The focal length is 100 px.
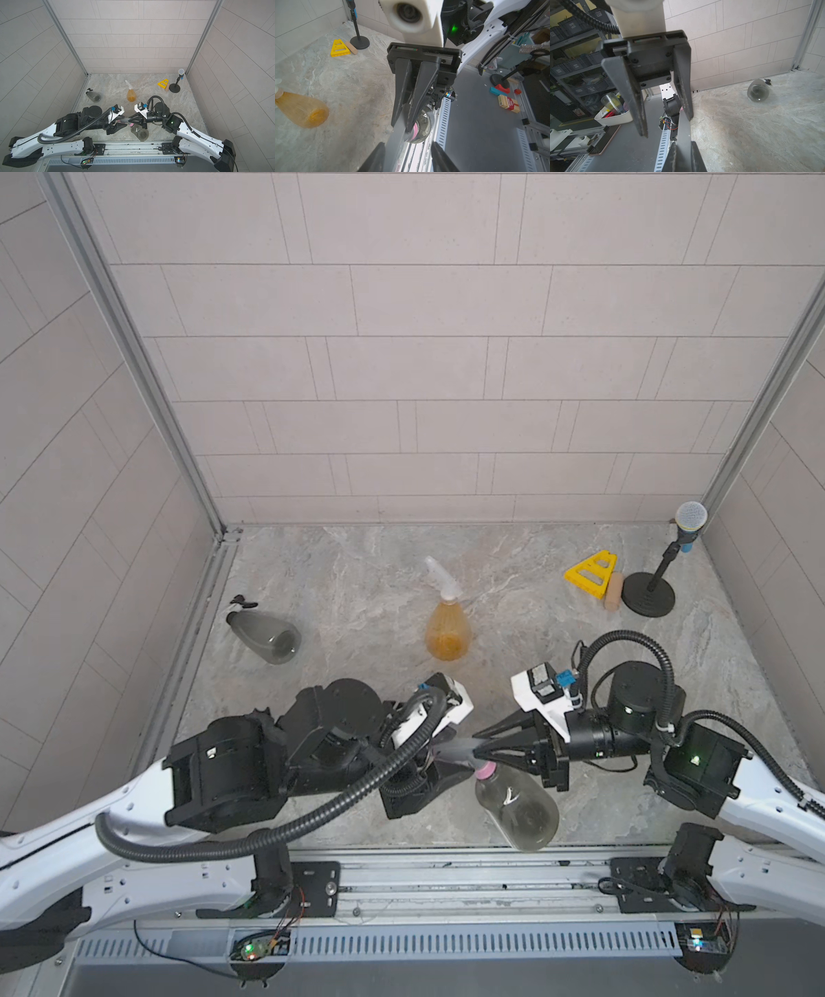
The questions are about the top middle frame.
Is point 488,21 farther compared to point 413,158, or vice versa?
point 413,158

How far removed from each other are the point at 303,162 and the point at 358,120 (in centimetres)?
18.4

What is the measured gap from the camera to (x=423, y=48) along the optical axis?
12.3cm

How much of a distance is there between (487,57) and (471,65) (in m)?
0.101

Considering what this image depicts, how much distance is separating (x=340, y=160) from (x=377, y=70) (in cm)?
37.8

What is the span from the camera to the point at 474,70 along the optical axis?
2.104 feet

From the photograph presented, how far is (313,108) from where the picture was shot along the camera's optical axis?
0.321 metres

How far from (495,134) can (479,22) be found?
477 millimetres

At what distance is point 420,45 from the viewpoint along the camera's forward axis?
126 millimetres

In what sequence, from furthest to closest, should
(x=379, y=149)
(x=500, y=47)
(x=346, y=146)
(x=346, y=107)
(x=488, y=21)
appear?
(x=500, y=47)
(x=346, y=107)
(x=346, y=146)
(x=488, y=21)
(x=379, y=149)

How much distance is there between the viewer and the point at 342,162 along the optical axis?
312 mm

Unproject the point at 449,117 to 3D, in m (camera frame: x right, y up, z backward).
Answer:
(0.189, -0.117, -0.443)

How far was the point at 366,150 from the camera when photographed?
338 mm

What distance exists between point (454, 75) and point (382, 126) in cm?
33.9

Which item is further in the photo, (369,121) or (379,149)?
(369,121)

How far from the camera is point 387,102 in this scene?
43.8 cm

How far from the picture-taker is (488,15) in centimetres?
19.4

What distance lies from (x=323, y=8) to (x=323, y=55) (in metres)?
0.277

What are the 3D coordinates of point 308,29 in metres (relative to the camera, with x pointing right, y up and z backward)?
(-0.553, 0.319, -0.534)

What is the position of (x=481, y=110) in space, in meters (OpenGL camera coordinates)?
(0.373, -0.097, -0.491)

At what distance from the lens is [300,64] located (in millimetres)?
467

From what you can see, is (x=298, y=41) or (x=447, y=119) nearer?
(x=447, y=119)

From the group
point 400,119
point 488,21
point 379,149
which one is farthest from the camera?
point 488,21
